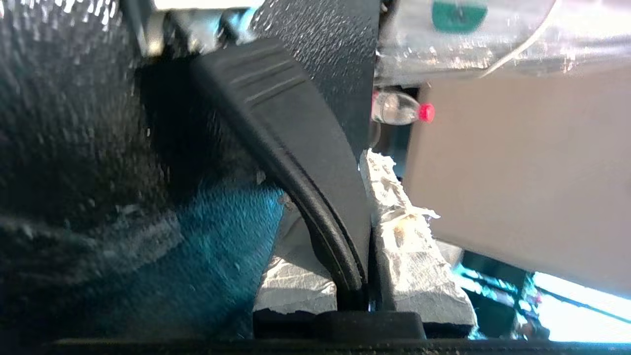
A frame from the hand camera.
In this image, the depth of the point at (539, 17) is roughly 487 mm.
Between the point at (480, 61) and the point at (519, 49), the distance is 59 mm.
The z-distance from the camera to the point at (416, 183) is 725 mm.
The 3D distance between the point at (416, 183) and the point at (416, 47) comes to 298 mm.
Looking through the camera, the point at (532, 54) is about 513 mm away.
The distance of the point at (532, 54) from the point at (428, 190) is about 317 mm.
